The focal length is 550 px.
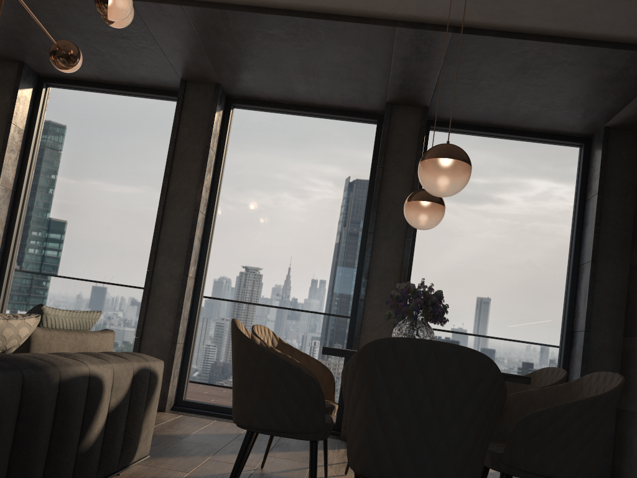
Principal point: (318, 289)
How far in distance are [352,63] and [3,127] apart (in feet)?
11.0

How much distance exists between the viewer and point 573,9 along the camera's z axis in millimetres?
3421

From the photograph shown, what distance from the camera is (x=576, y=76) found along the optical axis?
4.08 metres

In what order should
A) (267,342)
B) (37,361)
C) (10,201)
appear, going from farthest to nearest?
(10,201) > (267,342) > (37,361)

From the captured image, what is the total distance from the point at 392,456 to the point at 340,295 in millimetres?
3475

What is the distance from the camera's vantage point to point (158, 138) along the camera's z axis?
5.36 meters

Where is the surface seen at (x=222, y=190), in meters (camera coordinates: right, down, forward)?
(-0.92, -0.94, 5.26)

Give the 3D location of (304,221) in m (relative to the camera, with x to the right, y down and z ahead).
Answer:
(-0.13, -0.64, 5.18)

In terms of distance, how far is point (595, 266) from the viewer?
4.68m

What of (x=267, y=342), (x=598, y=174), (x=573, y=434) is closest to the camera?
(x=573, y=434)

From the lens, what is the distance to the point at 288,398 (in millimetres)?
2206

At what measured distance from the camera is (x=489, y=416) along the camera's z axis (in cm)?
166

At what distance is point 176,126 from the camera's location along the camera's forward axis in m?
5.05

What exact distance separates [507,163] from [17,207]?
470cm

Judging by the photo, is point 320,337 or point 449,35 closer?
point 449,35

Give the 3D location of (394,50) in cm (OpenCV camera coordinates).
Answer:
(56, -178, 410)

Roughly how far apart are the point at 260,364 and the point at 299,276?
2937 mm

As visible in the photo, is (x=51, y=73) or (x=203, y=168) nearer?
(x=203, y=168)

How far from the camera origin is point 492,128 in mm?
5122

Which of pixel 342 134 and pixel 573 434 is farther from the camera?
pixel 342 134

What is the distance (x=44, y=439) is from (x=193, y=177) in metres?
3.58

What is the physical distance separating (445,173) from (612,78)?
2540 millimetres

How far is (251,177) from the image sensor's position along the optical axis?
5259 millimetres
